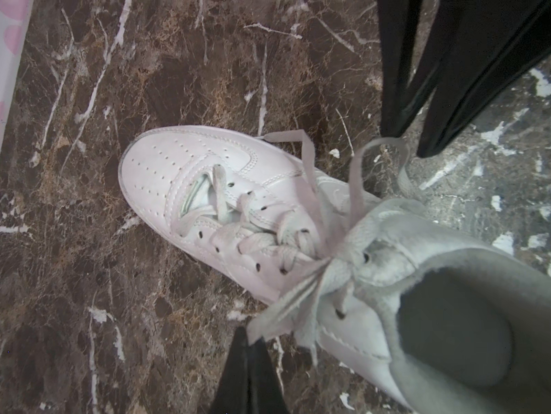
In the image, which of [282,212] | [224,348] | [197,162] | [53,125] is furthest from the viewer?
[53,125]

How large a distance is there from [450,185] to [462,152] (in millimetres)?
26

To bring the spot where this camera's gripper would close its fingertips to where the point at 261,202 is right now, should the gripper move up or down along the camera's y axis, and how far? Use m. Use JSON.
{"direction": "up", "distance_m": 0.053}

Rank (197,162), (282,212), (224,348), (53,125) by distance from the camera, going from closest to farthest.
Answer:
1. (282,212)
2. (197,162)
3. (224,348)
4. (53,125)

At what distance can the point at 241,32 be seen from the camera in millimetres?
215

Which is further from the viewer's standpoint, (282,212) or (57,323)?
(57,323)

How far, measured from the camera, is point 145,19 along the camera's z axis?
8.69 inches

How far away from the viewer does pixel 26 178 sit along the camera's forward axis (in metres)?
0.212

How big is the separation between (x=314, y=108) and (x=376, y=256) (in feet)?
0.487

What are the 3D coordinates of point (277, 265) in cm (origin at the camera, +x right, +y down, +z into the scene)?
(0.0, 2.4, 10.4)

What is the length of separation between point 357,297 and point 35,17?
1.320 ft

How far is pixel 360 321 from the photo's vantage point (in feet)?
0.281

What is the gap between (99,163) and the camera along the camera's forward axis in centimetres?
21.0

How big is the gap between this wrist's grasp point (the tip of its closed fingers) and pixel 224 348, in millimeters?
119

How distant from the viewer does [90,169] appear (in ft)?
0.688

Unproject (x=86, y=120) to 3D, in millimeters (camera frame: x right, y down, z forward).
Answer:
(-194, -82, 214)

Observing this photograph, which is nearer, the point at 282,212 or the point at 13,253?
the point at 282,212

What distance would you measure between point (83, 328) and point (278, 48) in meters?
0.302

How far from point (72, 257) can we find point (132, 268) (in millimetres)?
65

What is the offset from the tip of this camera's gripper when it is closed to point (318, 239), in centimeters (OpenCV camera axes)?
(3.1, -3.7, 1.4)

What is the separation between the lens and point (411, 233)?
0.330ft

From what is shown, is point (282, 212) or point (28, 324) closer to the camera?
point (282, 212)

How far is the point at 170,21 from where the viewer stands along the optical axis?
0.719 feet

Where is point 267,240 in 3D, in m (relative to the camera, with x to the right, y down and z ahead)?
(-0.004, 0.015, 0.109)

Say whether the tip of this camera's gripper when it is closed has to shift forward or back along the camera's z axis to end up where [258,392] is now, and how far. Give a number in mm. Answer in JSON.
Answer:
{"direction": "back", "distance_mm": 31}

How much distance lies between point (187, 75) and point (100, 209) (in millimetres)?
147

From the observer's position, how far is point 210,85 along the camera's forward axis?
0.695 feet
